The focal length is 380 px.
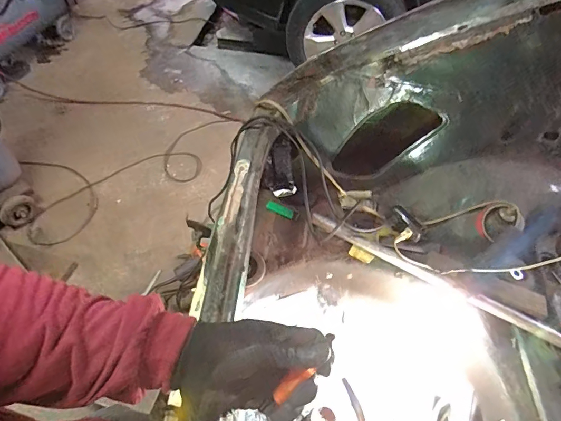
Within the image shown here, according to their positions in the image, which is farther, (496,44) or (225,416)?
(496,44)

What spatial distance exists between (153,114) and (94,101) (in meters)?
0.440

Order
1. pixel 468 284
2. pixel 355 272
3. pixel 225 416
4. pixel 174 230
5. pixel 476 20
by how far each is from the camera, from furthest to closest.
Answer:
pixel 174 230, pixel 355 272, pixel 468 284, pixel 476 20, pixel 225 416

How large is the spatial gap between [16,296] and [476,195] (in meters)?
0.837

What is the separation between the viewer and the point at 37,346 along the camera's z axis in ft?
1.068

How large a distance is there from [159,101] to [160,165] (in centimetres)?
54.5

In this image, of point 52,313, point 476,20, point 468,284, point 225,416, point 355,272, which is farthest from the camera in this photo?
point 355,272

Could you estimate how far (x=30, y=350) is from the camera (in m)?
0.325

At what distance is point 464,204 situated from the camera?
33.35 inches

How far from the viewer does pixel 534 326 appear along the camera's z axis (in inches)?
31.31

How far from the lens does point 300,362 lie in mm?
367

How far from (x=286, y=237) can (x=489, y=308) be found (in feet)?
1.491

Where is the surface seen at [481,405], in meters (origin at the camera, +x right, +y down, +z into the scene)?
(0.403, 0.393, 0.772)

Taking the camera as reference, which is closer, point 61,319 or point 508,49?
point 61,319

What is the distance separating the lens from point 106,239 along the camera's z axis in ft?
5.851

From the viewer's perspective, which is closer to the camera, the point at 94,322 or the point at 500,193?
the point at 94,322

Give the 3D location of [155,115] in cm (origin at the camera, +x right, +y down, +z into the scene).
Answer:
(-76.3, -58.0, 234.1)

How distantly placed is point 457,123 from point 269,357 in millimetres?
659

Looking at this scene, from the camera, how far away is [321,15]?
2.116 m

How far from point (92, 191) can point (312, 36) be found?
150.5 cm

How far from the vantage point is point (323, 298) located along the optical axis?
0.949 m

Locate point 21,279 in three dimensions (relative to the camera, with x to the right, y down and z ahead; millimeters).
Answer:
(-232, 62, 344)

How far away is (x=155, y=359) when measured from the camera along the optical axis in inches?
13.82
